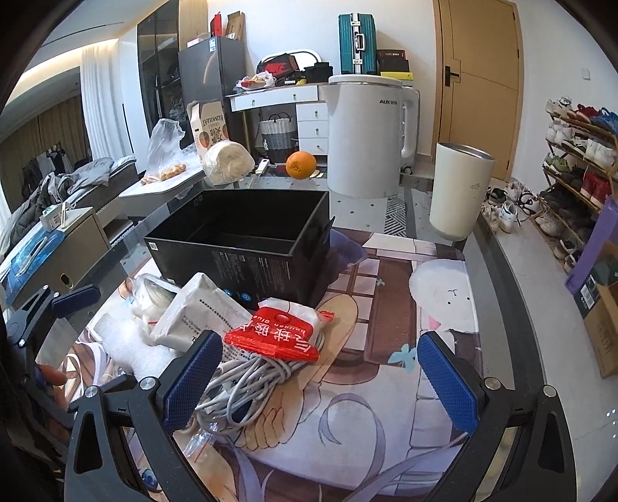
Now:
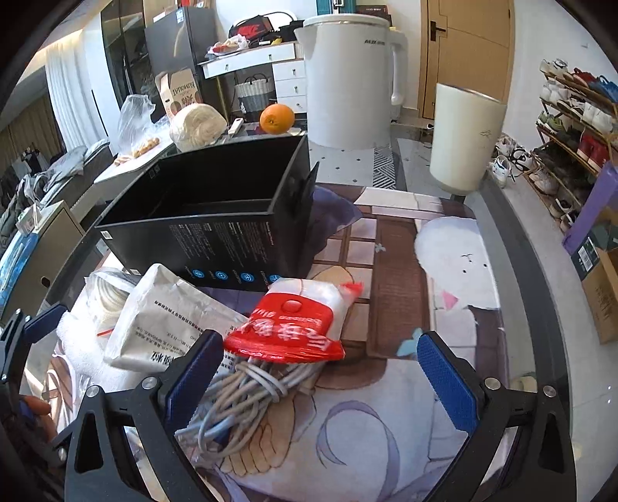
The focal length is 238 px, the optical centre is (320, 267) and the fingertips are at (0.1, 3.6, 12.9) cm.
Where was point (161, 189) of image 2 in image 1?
[201, 217]
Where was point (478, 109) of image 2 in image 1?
[469, 166]
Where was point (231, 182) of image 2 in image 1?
[261, 220]
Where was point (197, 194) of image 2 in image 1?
[231, 226]
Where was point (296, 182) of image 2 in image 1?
[314, 231]
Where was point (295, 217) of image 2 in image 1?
[310, 259]
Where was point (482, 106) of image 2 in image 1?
[472, 163]
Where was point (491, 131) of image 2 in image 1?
[479, 184]
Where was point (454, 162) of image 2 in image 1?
[448, 212]
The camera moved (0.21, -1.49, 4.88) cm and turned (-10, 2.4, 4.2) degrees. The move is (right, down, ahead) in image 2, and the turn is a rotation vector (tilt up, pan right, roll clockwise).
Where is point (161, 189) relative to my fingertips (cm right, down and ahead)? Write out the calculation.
Match in image 1: (201, 217)
Lens distortion: too large to triangulate
Depth by eye ≈ 20.9 cm
Right of the camera ≈ -17.5 cm
Down from the camera ≈ -8.6 cm
From the fingertips = (right, down, depth) - fingertips = (-17.5, -8.6, 20.9) - (0.1, 3.6, 12.9) = (-17.6, -12.2, 8.0) cm
Would the fingertips close on that exact spot? no
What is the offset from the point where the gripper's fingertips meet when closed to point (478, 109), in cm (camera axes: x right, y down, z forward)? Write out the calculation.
Match in image 1: (469, 166)
Lens distortion: too large to triangulate
Depth by eye ≈ 15.1 cm
Right of the camera ≈ 15.2 cm
Down from the camera ≈ -15.2 cm
From the fingertips = (right, down, depth) - fingertips = (15.2, -15.2, 15.1) - (0.1, 3.6, 12.9) = (15.1, -18.8, 2.2) cm
Would the fingertips close on that exact spot? no
